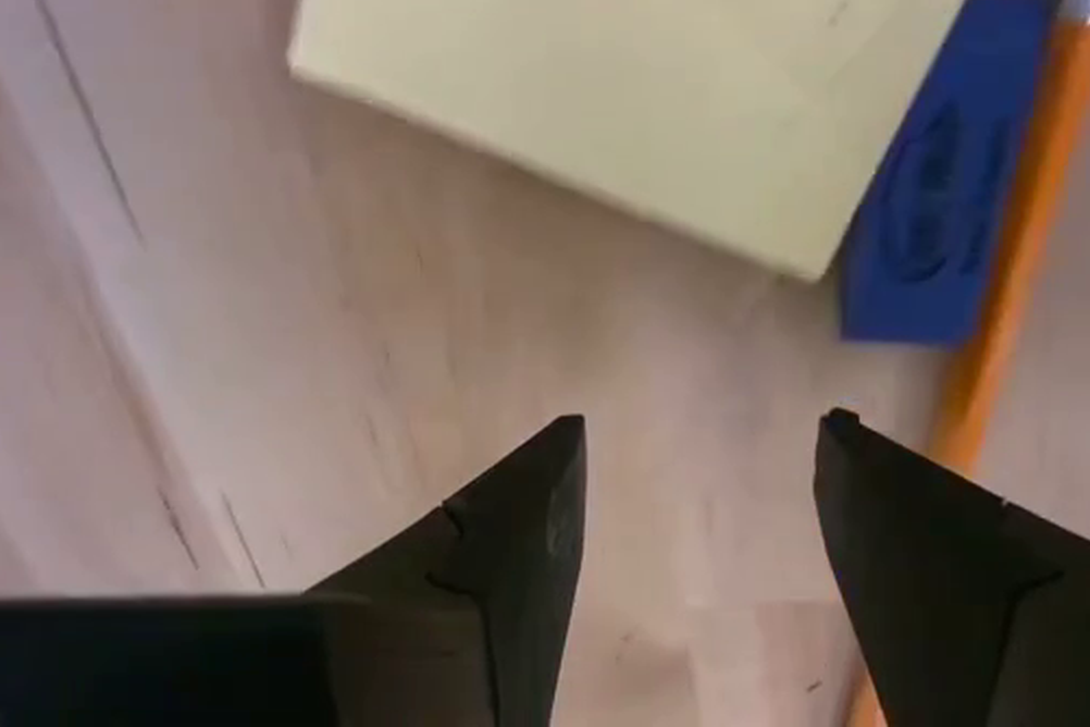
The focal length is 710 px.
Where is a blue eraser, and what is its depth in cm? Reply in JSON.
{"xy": [919, 247], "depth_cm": 10.5}
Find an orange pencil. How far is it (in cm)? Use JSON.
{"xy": [1078, 44], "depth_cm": 9.8}
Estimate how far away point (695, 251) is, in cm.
11.9
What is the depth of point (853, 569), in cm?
9.0
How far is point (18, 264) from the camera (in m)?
0.13
